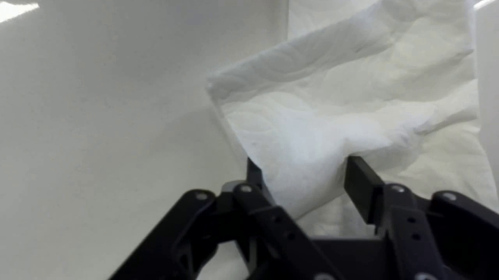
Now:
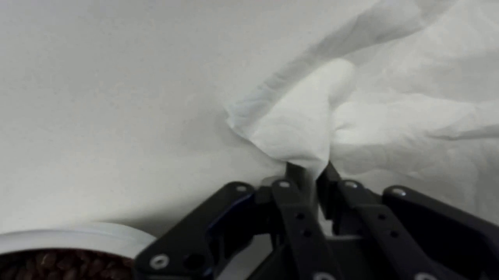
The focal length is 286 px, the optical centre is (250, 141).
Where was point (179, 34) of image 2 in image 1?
[161, 133]
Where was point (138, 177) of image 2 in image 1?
hidden
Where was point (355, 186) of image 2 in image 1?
on the gripper
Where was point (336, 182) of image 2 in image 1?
on the gripper
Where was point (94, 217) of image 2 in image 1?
out of view
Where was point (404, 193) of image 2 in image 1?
on the gripper
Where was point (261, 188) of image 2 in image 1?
on the gripper
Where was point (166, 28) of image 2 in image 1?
[150, 133]
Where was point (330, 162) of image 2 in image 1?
moved
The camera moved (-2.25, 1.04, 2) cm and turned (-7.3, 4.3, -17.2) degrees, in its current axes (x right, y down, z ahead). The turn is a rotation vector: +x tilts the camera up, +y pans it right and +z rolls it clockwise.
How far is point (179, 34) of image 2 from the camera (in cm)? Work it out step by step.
Match in image 1: (161, 133)
Lens distortion: small
Corrected for the turn = (161, 133) rotated by (7.3, -4.3, 17.2) degrees = (148, 65)
Disparity in x = 148 − 179 = -31 px
Pixels from centre = 148 − 250 = -102 px
Depth = (focal length × move right − pixels from centre × move ahead) / disparity = (286 × (-2.25) − (-102) × 2) / (-31) = (-643.5 − (-204)) / (-31) = -439.5 / (-31) = 14.2 cm
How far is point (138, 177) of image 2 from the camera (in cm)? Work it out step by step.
Match in image 1: hidden, so can't triangulate
Depth ≈ 15.4 cm
